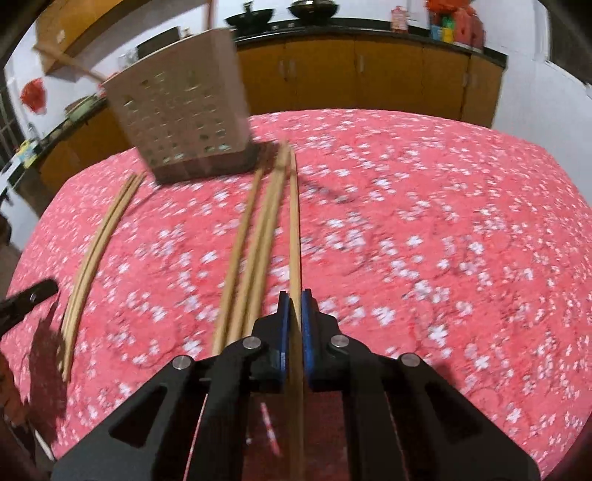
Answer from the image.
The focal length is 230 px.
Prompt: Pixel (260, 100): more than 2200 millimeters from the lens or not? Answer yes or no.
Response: No

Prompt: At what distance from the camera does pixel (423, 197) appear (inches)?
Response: 6.8 inches

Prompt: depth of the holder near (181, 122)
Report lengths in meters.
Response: 0.171 meters

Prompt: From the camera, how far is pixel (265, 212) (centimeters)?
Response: 17.5 centimeters

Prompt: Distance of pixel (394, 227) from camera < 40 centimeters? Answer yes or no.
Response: Yes

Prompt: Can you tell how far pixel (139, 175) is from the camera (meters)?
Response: 0.255 meters

